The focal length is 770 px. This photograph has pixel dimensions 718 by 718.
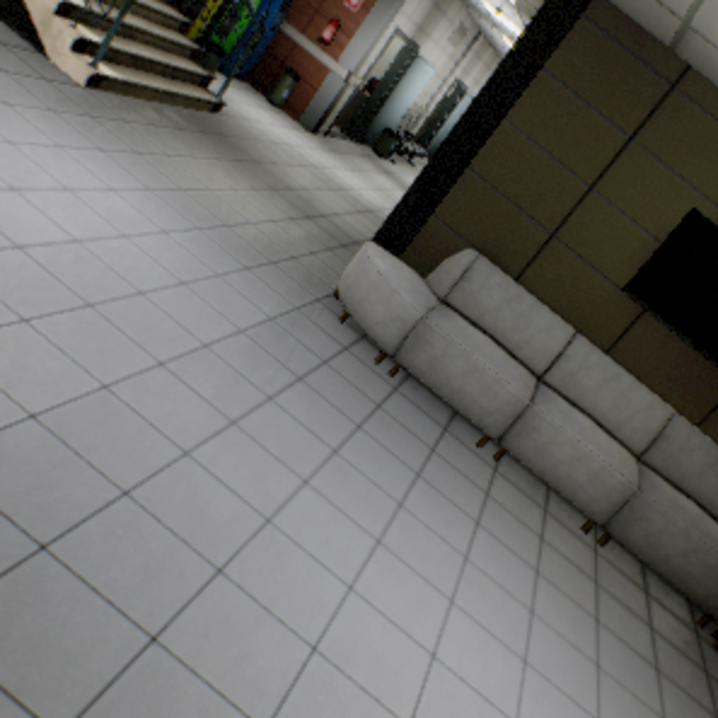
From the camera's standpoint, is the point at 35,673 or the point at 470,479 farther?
the point at 470,479

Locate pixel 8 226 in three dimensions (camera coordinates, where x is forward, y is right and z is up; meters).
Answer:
(4.50, -1.91, 0.74)

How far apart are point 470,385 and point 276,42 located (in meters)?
8.97

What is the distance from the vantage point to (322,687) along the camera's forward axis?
120 inches

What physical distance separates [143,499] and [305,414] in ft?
5.25

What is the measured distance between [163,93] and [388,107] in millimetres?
7441

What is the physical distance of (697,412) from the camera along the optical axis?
637 cm

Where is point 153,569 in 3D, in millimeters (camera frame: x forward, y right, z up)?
(3050, -762, -799)

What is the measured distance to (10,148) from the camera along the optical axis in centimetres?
534

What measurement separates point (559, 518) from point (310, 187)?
5.58 metres

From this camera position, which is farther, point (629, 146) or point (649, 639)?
point (629, 146)

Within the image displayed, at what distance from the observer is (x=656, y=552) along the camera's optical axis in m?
5.83

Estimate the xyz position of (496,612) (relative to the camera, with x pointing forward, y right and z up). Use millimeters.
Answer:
(4270, 788, -1413)

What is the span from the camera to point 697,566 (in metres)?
5.76

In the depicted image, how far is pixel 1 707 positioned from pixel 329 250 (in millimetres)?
6183

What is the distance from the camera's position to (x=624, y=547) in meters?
6.32

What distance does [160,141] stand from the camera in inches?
295

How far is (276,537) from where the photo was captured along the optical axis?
3652 mm

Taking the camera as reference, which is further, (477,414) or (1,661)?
(477,414)

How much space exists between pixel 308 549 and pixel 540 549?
7.22ft

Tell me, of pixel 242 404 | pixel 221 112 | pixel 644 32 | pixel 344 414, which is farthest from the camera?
pixel 221 112

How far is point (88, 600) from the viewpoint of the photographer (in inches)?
109

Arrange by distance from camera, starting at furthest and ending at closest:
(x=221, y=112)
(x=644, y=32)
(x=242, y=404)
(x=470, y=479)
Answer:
(x=221, y=112)
(x=644, y=32)
(x=470, y=479)
(x=242, y=404)
